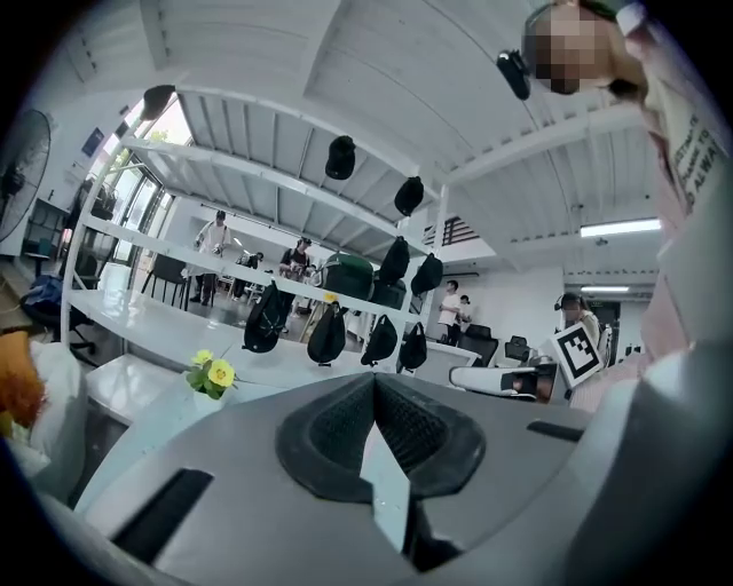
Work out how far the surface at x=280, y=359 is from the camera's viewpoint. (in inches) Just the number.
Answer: 30.7
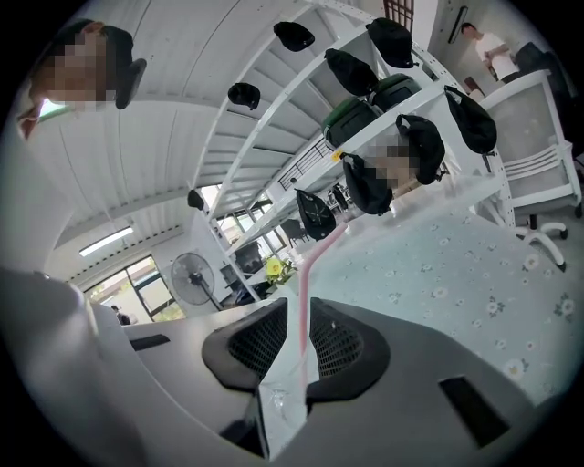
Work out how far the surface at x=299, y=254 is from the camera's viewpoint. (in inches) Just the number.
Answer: 49.2
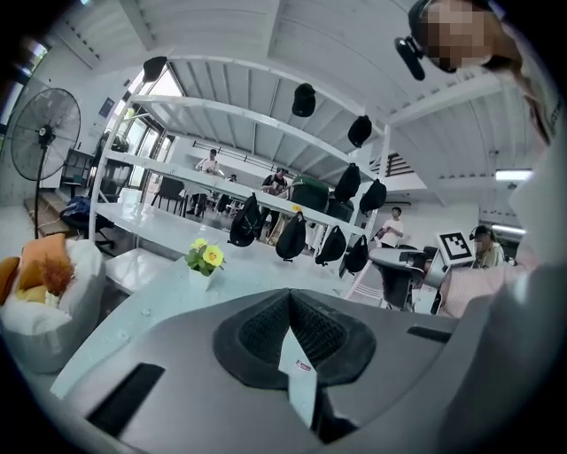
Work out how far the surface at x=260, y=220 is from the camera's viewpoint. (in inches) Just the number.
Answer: 26.0
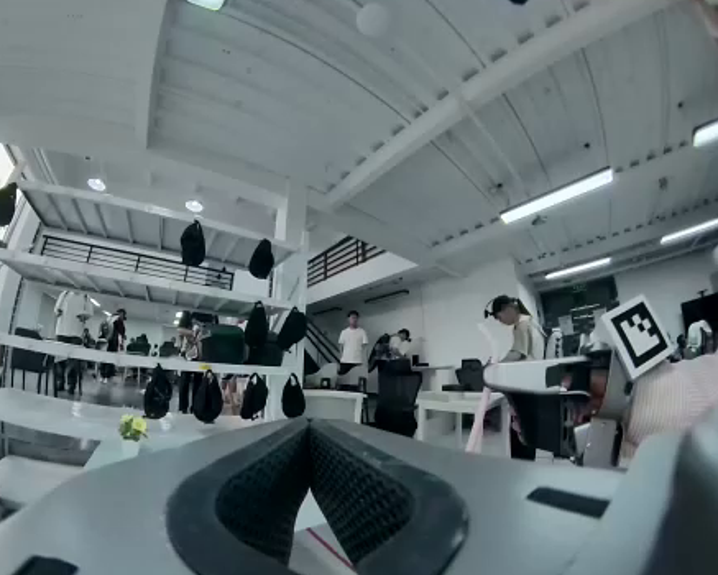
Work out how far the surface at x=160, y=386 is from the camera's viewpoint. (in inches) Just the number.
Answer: 34.3
